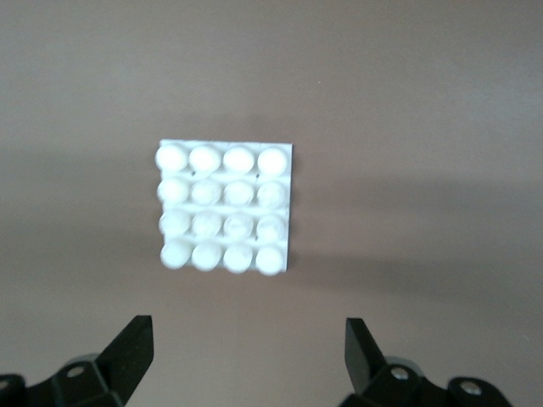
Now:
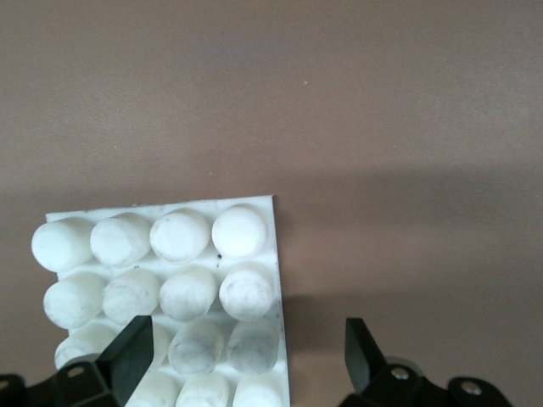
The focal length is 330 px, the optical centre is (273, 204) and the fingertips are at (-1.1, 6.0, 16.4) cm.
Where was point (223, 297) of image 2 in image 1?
[259, 195]
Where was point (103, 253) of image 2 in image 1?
[197, 163]
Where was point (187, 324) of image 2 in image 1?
[237, 209]
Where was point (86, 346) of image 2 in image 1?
[180, 216]
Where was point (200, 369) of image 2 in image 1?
[241, 235]
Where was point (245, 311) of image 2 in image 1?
[271, 203]
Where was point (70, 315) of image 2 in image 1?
[174, 196]
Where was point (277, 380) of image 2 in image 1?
[281, 248]
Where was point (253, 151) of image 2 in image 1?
[284, 117]
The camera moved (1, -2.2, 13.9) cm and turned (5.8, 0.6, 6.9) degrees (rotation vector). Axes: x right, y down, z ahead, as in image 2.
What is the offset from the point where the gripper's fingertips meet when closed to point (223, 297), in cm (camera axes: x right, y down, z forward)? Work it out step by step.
In image 1: (259, 195)
Lens distortion: small
Corrected for the turn = (259, 195) rotated by (-5.8, -0.6, -6.9) degrees = (257, 230)
Disparity in y = 230 - 297 = -67 px
Pixels from centre = 230 - 204 = 26 px
Depth = (focal length * move down - pixels from centre * move ahead) / disparity = (330 * (-2.2) - 26 * 13.9) / (-67) = (-726 - 361.4) / (-67) = -1087.4 / (-67) = 16.2 cm
Right of the camera = (x - centre x) * depth / focal length = (223 - 273) * 16.2 / 330 = -2.5 cm
Down from the camera = (y - centre y) * depth / focal length = (297 - 204) * 16.2 / 330 = 4.6 cm
Offset = (right, down, depth) - fingertips = (-2.5, 4.6, 16.2) - (-1.1, 6.0, 16.4) = (-1.4, -1.4, -0.2) cm
Between the fingers? maybe
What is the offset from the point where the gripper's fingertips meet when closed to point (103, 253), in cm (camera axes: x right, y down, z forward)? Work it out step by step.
In image 1: (197, 163)
Lens distortion: small
Corrected for the turn = (197, 163) rotated by (-5.8, -0.6, -6.9) degrees = (191, 206)
Disparity in x = 191 - 103 = 88 px
Pixels from centre = 191 - 273 = -82 px
Depth = (focal length * move right - pixels from centre * move ahead) / disparity = (330 * 1 - (-82) * 13.9) / 88 = (330 - (-1139.8)) / 88 = 1469.8 / 88 = 16.7 cm
Right of the camera = (x - centre x) * depth / focal length = (103 - 273) * 16.7 / 330 = -8.6 cm
Down from the camera = (y - centre y) * depth / focal length = (253 - 204) * 16.7 / 330 = 2.5 cm
Offset = (right, down, depth) - fingertips = (-8.6, 2.5, 16.7) - (-1.1, 6.0, 16.4) = (-7.5, -3.5, 0.3) cm
Between the fingers? no
